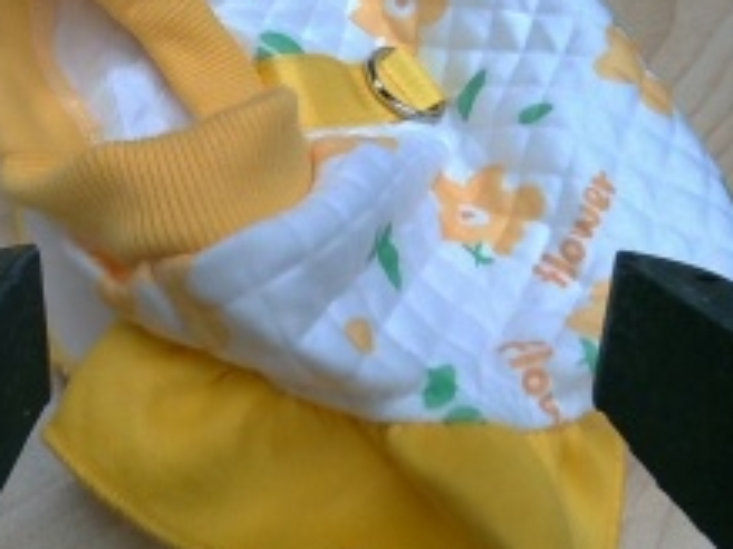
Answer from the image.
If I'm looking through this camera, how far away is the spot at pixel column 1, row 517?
I'd estimate 13.3 centimetres.

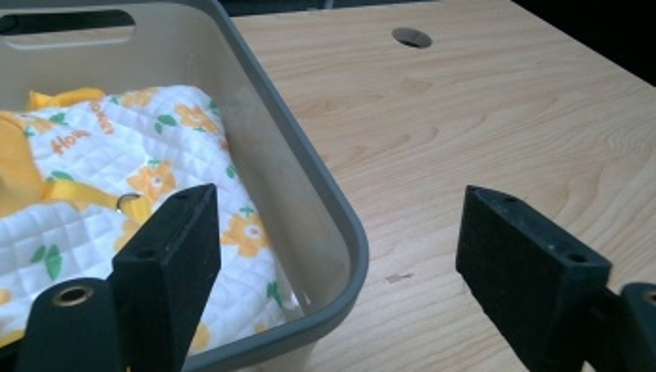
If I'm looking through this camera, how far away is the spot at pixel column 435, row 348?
I'd estimate 23.5 centimetres.

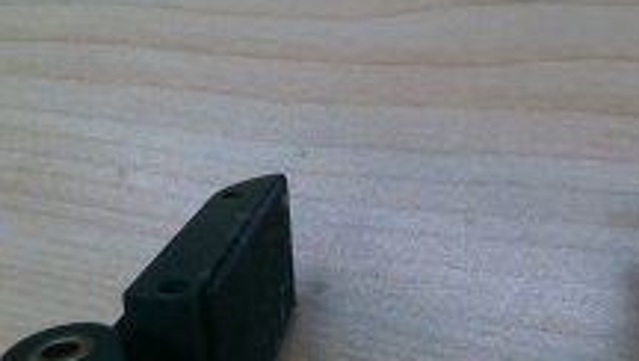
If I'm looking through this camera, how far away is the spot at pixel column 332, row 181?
I'd estimate 11.7 centimetres.

